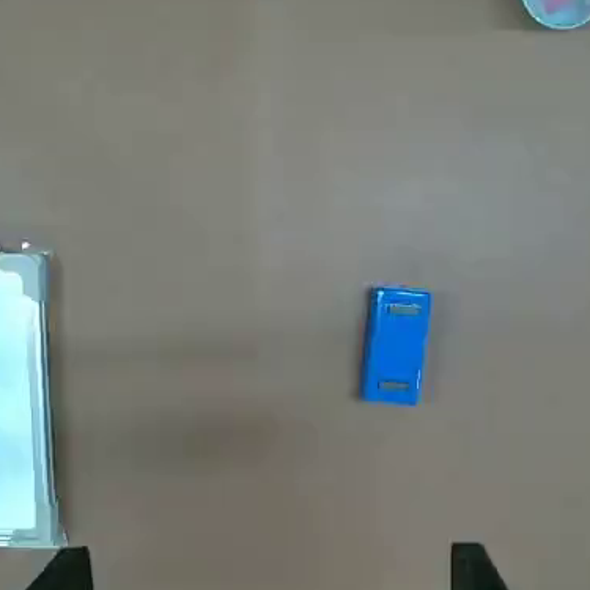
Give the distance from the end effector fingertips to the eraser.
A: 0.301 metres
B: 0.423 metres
B
